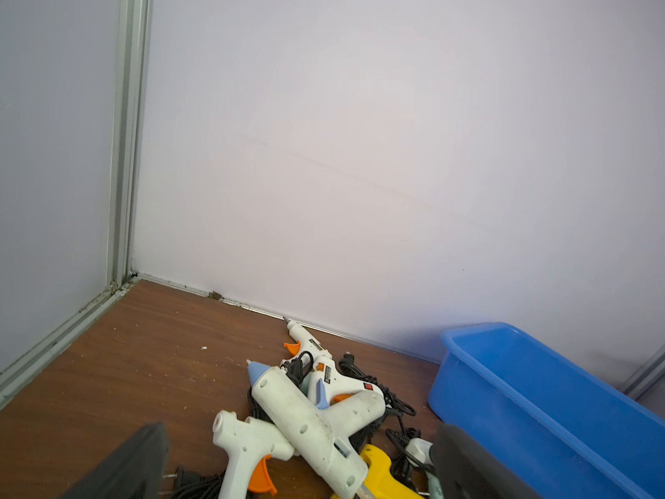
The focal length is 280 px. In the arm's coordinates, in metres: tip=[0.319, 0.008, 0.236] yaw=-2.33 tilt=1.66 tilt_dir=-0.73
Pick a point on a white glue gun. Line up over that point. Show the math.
White glue gun: pixel (253, 440)
Spot straight below the gripper: below the picture
Gap right in the picture ≈ 0.014 m
Gap up in the picture ≈ 0.130 m
Picture right, in the arm's axes = (cos(yaw), sin(yaw)) = (cos(-2.33), sin(-2.33)) = (-0.688, -0.725)
Picture up, in the arm's axes = (-sin(yaw), cos(yaw)) = (0.725, -0.688)
Move = gap right × picture right + gap up × picture up = 0.014 × (-0.688, -0.725) + 0.130 × (0.725, -0.688) = (0.085, -0.100) m
Goal = tip + move = (0.319, 0.008) + (0.085, -0.100) = (0.404, -0.092) m
Distance to move = √(0.085² + (-0.100)²) = 0.131 m
Lined up before the move (within 0.02 m)? 0.131 ≥ 0.02, so no
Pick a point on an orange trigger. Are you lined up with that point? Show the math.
Orange trigger: pixel (262, 484)
Spot straight below the gripper: below the picture
Gap right in the picture ≈ 0.030 m
Gap up in the picture ≈ 0.106 m
Picture right, in the arm's axes = (cos(yaw), sin(yaw)) = (cos(-2.33), sin(-2.33)) = (-0.688, -0.725)
Picture up, in the arm's axes = (-sin(yaw), cos(yaw)) = (0.725, -0.688)
Move = gap right × picture right + gap up × picture up = 0.030 × (-0.688, -0.725) + 0.106 × (0.725, -0.688) = (0.056, -0.095) m
Goal = tip + move = (0.319, 0.008) + (0.056, -0.095) = (0.375, -0.087) m
Distance to move = √(0.056² + (-0.095)²) = 0.110 m
Lined up (within 0.02 m)? 0.110 ≥ 0.02, so no
